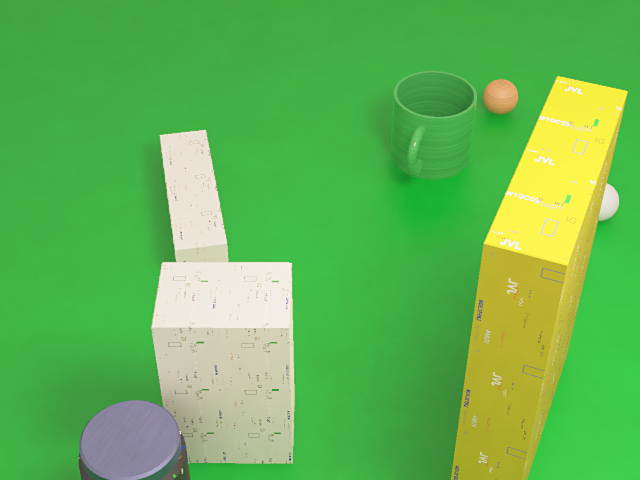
**how far away is pixel (269, 345) from the camera in this shot
Answer in centimeters. Digits only.**
79

**depth of the box at (227, 358)
Answer in centimeters. Digits only.**
80

**What's the length of the vector from the ball at (500, 96) to the mug at (432, 136) (centimeters)? Digits only.**
14

**how much farther is the mug at (432, 136) compared to pixel (482, 297)
Answer in centimeters. Digits only.**
43

**Compute the norm of the vector from pixel (482, 297) to the box at (227, 358). Answer in centimeters. Digits only.**
21

**Please tell me whether pixel (423, 249) or pixel (526, 362) is farther from the camera.**
pixel (423, 249)

**Next, the distance between pixel (293, 270) and pixel (269, 345). Answer in centimeters. Digits only.**
27

**Estimate how far from the lens pixel (353, 264) is. Answer in centimeters. Digits only.**
107

